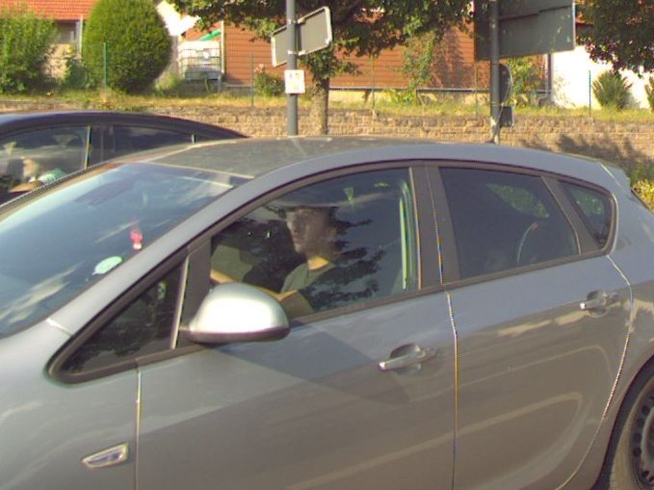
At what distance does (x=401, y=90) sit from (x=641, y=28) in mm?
10387

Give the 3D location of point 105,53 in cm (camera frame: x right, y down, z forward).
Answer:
(-511, -430, 2247)

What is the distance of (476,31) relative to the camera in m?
12.9

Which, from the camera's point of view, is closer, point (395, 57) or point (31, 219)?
point (31, 219)

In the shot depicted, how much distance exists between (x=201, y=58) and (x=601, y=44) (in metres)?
10.9

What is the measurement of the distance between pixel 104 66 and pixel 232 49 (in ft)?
14.3

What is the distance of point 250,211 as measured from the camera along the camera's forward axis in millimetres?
2774

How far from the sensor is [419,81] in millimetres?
26682

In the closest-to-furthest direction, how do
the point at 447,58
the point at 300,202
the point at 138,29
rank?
the point at 300,202 < the point at 138,29 < the point at 447,58

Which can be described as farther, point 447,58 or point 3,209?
point 447,58

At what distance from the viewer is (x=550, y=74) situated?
2899cm

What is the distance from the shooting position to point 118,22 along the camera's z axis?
22.5m

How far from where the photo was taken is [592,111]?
27514mm

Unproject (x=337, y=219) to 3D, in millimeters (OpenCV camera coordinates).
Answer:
(42, -87, 3270)

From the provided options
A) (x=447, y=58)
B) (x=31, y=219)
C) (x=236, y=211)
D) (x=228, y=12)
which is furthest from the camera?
(x=447, y=58)

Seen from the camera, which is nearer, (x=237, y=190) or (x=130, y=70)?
(x=237, y=190)

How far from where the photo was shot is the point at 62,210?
353cm

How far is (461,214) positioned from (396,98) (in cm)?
2375

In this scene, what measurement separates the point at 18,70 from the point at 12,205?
20.0 m

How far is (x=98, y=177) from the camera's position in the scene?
3.59 m

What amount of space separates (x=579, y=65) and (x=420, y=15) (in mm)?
17929

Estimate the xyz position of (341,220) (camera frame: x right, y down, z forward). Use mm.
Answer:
(52, -81, 3239)

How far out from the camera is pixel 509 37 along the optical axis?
1490 centimetres
